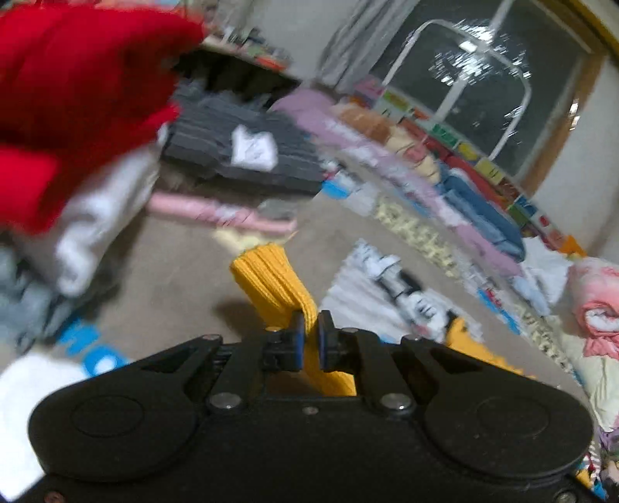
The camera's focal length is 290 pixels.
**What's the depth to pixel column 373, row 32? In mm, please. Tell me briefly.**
About 1313 millimeters.

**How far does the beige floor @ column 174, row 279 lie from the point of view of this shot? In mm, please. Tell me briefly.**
Approximately 238 millimeters.

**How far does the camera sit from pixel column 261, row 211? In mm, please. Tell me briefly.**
Close to 353 millimeters.

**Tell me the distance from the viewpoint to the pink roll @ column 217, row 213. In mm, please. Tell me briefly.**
It's roughly 326 millimeters from the lens.

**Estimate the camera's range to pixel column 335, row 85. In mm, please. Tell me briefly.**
Somewhere near 1533 millimeters.

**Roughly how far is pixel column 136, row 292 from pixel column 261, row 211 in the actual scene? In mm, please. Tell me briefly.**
Straight line: 189 millimeters.

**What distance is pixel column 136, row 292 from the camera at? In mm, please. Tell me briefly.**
The depth is 203 millimeters.

